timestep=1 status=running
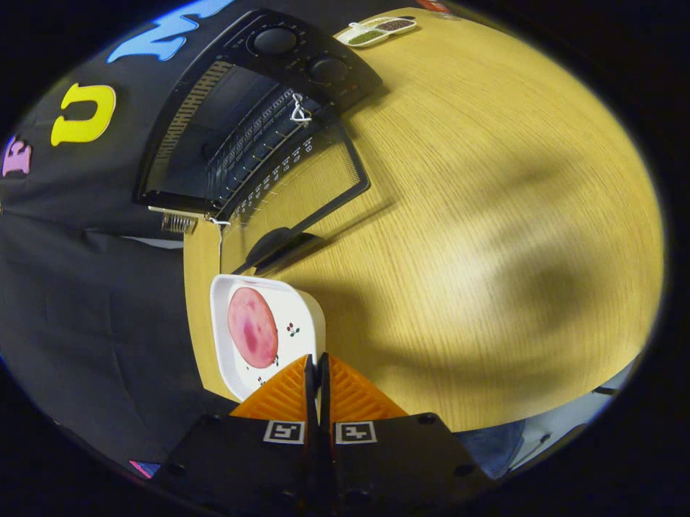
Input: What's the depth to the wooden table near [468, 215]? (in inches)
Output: 5.8
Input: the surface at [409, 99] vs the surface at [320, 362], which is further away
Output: surface at [409, 99]
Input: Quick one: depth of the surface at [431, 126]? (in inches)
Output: 6.4
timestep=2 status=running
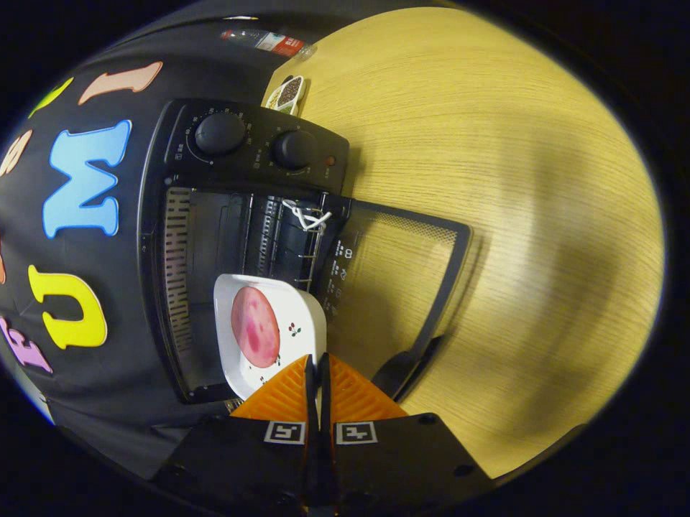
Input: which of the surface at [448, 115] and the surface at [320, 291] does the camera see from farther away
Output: surface at [320, 291]
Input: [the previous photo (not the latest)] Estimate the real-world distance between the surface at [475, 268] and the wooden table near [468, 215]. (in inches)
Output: 1.7
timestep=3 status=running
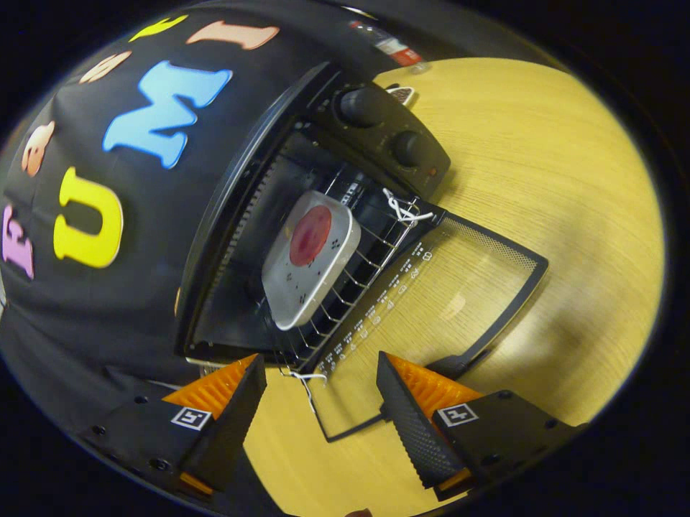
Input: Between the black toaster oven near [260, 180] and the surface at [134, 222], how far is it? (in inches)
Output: 22.2
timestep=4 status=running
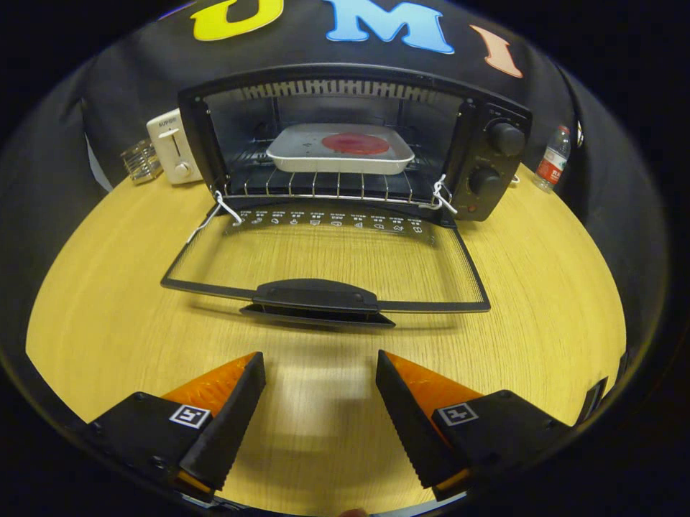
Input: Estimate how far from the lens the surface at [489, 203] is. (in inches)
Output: 8.4
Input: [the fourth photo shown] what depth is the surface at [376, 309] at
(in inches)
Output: 5.7
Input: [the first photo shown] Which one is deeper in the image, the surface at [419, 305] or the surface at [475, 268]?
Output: surface at [419, 305]
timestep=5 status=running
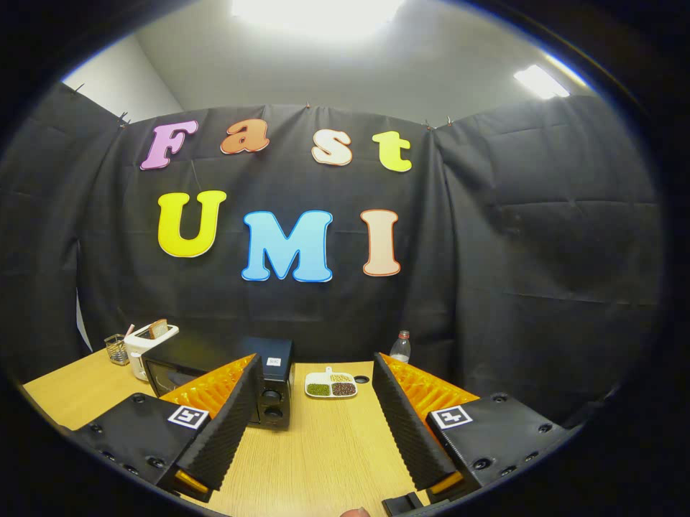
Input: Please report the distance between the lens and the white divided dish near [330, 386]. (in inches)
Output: 22.4
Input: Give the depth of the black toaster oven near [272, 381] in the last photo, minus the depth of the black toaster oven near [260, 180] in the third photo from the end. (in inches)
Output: 8.3
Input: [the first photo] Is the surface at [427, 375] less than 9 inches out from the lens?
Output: Yes.
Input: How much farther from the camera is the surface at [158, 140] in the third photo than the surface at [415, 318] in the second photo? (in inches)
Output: 7.3
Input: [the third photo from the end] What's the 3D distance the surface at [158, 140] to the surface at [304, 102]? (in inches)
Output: 21.5
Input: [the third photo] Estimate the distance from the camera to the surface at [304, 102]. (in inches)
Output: 4.8
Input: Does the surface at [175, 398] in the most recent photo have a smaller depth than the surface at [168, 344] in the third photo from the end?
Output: Yes.
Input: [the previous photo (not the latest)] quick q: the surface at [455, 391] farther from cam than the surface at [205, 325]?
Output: No.
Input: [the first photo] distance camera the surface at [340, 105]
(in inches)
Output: 8.4
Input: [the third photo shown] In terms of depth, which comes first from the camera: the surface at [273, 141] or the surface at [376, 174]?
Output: surface at [273, 141]
